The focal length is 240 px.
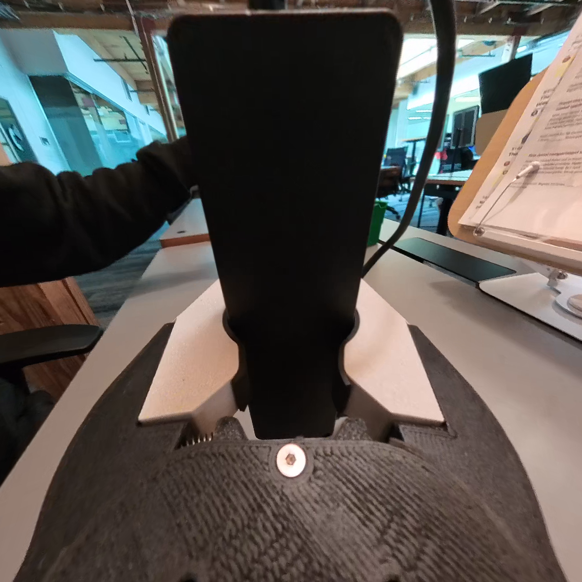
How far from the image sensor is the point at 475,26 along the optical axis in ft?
15.459

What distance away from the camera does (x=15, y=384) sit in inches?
16.06

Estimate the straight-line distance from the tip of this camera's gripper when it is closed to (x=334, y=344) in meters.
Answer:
0.070

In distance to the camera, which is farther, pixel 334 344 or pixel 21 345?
pixel 21 345

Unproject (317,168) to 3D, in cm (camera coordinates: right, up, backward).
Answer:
(0.6, 3.0, -6.0)

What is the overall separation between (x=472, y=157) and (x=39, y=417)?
503.7cm

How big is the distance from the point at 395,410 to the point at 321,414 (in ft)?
0.202

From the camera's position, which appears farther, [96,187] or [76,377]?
[96,187]

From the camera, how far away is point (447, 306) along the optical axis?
0.358 metres

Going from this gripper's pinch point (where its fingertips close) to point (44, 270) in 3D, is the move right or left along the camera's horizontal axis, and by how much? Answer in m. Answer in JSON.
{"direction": "left", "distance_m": 0.383}

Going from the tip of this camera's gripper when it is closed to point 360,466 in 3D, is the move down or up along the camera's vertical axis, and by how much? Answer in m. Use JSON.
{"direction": "down", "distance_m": 0.050}

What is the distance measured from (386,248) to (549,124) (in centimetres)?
31.5

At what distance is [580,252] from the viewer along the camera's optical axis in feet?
0.760

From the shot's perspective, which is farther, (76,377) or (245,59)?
(76,377)

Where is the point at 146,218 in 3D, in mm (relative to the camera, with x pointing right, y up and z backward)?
(-253, 127, -427)

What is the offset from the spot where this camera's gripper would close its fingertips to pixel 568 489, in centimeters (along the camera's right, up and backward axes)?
(18.4, -14.6, -0.9)

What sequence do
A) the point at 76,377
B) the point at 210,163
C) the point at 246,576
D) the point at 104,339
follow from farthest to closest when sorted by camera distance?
the point at 104,339 > the point at 76,377 > the point at 210,163 > the point at 246,576

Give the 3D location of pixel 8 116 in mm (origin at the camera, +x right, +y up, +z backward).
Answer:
(-3814, 2355, -3302)

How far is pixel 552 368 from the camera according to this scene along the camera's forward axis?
0.248m

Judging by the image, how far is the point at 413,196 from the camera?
10.6 centimetres

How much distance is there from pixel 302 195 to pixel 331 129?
16 millimetres

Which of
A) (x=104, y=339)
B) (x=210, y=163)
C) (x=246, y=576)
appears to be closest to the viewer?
(x=246, y=576)

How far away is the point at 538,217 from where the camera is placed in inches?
10.80

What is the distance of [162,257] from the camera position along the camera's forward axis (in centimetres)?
66.9

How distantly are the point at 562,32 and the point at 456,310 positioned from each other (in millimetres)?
8402

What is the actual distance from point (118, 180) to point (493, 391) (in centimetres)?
57.0

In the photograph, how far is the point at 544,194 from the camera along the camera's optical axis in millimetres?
278
